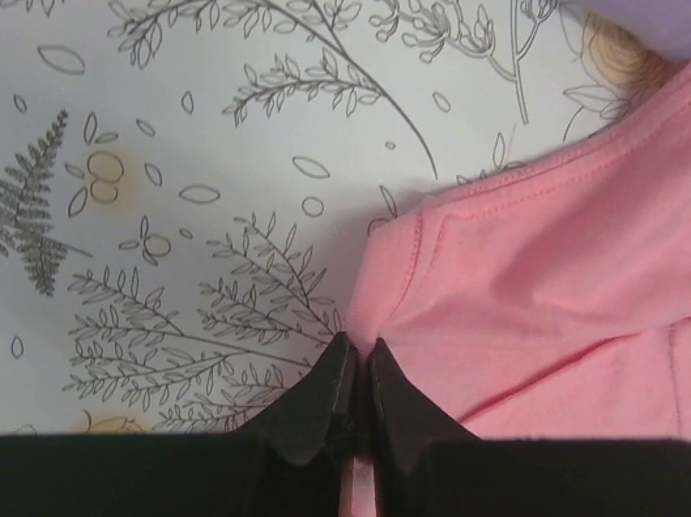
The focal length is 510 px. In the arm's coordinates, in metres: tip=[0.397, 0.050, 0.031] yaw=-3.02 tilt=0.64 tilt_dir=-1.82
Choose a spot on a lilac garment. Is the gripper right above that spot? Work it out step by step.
Lilac garment: at (681, 11)
Where the gripper would land: (348, 328)
Offset right in the image: about 0.088 m
Offset up in the image: about 0.092 m
Image right, in the arm's axes = (cos(yaw), sin(yaw)) = (cos(-3.02), sin(-3.02)) = (-0.993, -0.121)
Image up, in the arm's axes = (-sin(yaw), cos(yaw)) = (0.121, -0.993)
Move = offset right * image right + offset up * image up = 0.088 * (-0.993, -0.121) + 0.092 * (0.121, -0.993) = (-0.076, -0.102) m
Goal = tip + move = (0.397, 0.050) + (-0.076, -0.102) = (0.321, -0.052) m
Length of the move = sqrt((-0.076)^2 + (-0.102)^2) = 0.127 m
Lined up (within 0.02 m)? 0.127 >= 0.02, so no
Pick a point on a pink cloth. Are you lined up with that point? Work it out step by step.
Pink cloth: at (597, 291)
Where the gripper would land: (348, 328)
Offset right in the image: about 0.083 m
Offset up in the image: about 0.009 m
Image right, in the arm's axes = (cos(yaw), sin(yaw)) = (cos(-3.02), sin(-3.02)) = (-0.993, -0.121)
Image up, in the arm's axes = (-sin(yaw), cos(yaw)) = (0.121, -0.993)
Move = offset right * image right + offset up * image up = 0.083 * (-0.993, -0.121) + 0.009 * (0.121, -0.993) = (-0.081, -0.019) m
Goal = tip + move = (0.397, 0.050) + (-0.081, -0.019) = (0.316, 0.031) m
Length of the move = sqrt((-0.081)^2 + (-0.019)^2) = 0.083 m
Lined up (within 0.02 m)? 0.083 >= 0.02, so no
